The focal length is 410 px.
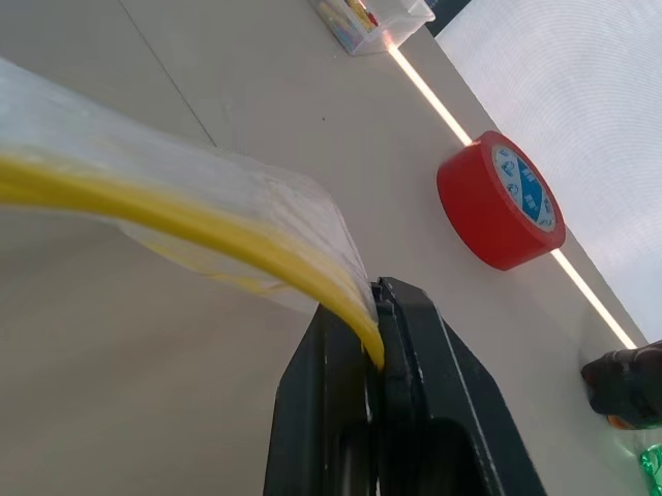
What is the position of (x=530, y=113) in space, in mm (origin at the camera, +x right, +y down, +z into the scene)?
(328, -219, 647)

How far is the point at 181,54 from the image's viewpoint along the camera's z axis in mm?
220

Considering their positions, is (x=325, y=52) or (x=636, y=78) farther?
(x=636, y=78)

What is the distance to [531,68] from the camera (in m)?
0.62

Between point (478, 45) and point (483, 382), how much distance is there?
2.387 feet

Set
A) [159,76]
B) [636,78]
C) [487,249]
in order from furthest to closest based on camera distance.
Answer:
[636,78] > [487,249] > [159,76]

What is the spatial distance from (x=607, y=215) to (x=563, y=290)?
0.32 metres

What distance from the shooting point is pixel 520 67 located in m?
0.63

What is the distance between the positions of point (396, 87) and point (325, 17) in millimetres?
87

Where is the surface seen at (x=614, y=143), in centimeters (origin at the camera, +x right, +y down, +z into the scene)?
(42.7, -15.7, 59.2)

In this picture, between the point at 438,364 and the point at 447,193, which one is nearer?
the point at 438,364

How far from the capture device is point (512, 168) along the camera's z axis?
1.105ft

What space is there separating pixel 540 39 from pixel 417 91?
13.93 inches

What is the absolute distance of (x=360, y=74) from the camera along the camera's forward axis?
0.34 meters

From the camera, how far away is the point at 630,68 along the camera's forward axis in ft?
1.82

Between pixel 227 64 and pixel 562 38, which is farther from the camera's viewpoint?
pixel 562 38

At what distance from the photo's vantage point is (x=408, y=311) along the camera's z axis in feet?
0.23

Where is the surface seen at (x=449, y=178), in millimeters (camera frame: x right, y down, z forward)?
(100, -57, 329)

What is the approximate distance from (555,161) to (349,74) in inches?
18.82

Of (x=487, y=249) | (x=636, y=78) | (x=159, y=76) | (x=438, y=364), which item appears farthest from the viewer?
(x=636, y=78)

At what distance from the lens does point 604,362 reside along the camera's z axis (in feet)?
1.10

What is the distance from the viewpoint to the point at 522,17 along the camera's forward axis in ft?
2.00

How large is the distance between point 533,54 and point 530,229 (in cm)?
45.6
